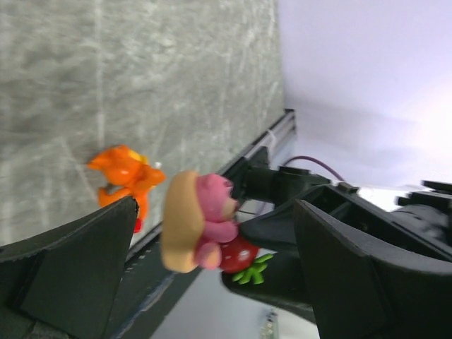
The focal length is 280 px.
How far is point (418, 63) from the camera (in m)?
0.546
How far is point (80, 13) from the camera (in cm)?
24.3
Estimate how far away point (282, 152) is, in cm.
70.1
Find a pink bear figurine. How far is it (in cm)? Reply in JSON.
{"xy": [214, 188], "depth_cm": 15.9}
